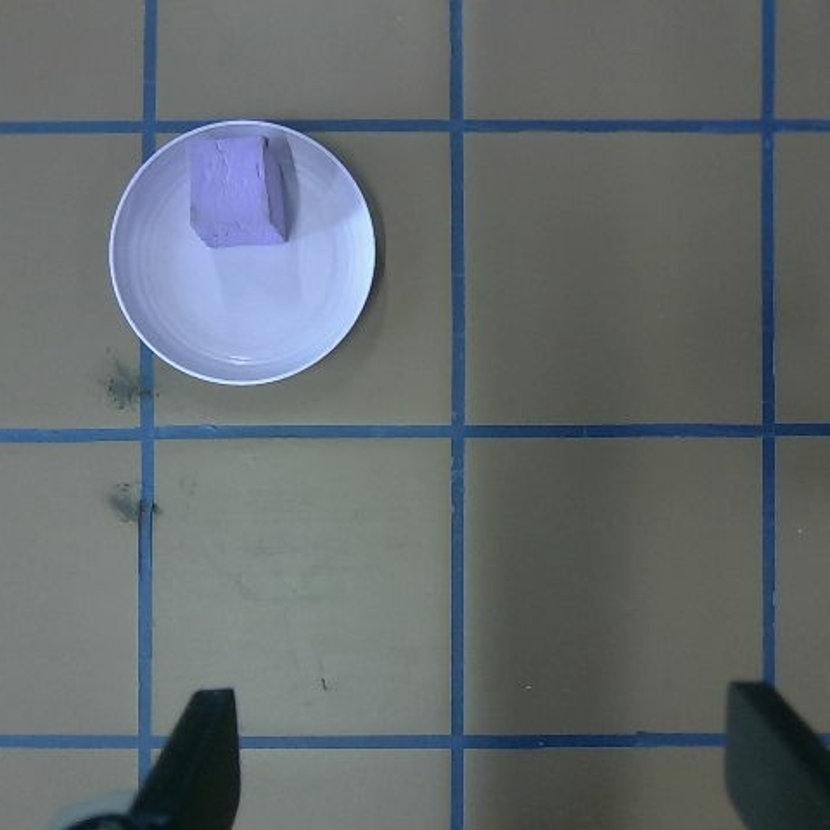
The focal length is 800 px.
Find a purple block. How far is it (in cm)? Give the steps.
Position in the image: (237, 199)
Endpoints: (233, 137), (239, 244)
Span in pixels = sqrt((239 - 233)^2 + (244 - 137)^2) = 107 px
Physical span: about 7.4 cm
Distance = focal length * physical span / span in pixels = 800 * 7.4 / 107 = 55.3 cm
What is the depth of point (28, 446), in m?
0.621
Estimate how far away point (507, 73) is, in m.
0.627
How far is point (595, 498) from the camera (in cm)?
61.9
